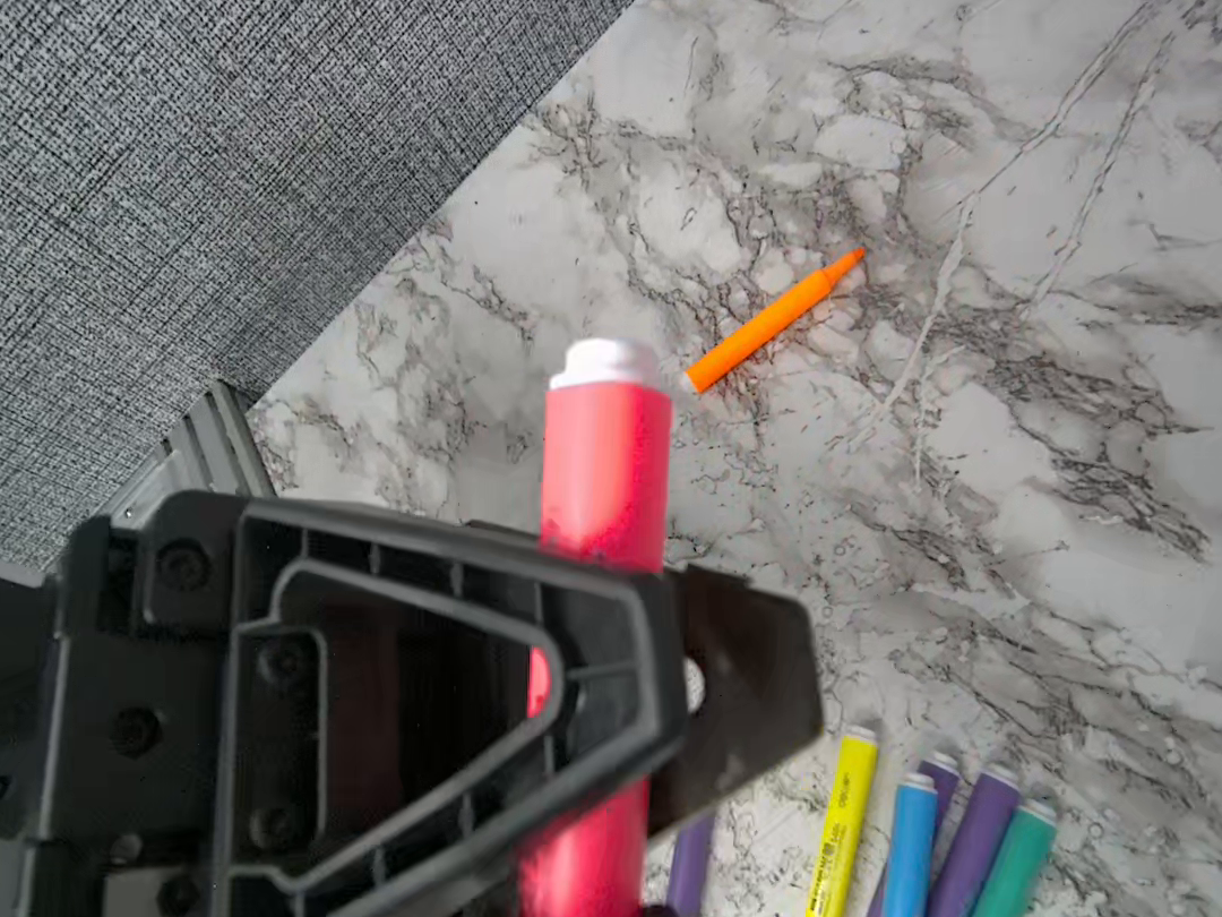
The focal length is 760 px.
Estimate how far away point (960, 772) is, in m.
0.332
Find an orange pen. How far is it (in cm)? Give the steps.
Location: (808, 293)
Endpoints: (692, 383), (862, 250)
Size in pixels = sqrt((862 - 692)**2 + (383 - 250)**2) = 216 px
True size ~ 11.8 cm
Distance from the camera = focal length * true size / size in pixels = 760 * 11.8 / 216 = 41.5 cm
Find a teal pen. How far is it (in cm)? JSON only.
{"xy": [1004, 901], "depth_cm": 29.9}
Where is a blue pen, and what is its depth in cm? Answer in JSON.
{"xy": [913, 797], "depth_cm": 31.2}
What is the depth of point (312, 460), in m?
0.604
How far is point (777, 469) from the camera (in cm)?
41.9
